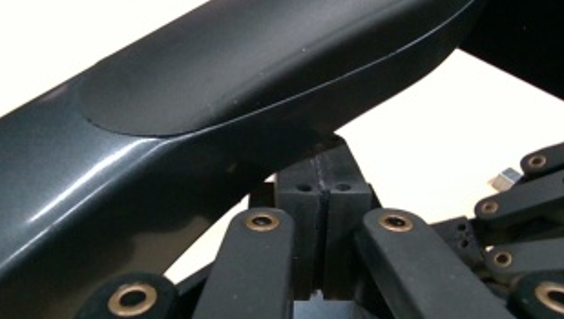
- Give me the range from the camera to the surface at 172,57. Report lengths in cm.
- Maybe 8.1 cm.
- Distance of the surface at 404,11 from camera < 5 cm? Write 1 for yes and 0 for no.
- 0
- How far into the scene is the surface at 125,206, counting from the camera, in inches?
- The surface at 125,206 sits about 3.1 in away.
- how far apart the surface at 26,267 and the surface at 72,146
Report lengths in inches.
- It comes to 0.9 in.
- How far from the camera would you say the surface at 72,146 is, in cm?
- Its depth is about 7.2 cm.
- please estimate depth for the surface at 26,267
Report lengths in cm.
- The camera is 6.4 cm from the surface at 26,267.
